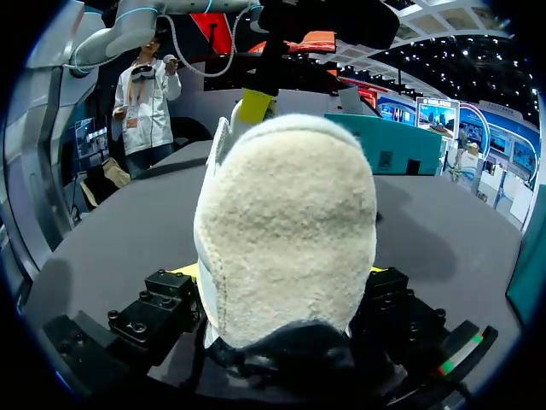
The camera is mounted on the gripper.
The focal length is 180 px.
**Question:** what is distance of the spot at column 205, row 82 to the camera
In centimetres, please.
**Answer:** 207.7

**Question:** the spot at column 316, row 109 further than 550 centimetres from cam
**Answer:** no

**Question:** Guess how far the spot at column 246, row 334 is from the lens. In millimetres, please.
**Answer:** 51

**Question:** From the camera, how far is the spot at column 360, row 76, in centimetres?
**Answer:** 376.2

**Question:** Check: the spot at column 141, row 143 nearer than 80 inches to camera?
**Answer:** yes

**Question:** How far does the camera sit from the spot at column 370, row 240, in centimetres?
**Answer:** 5.8

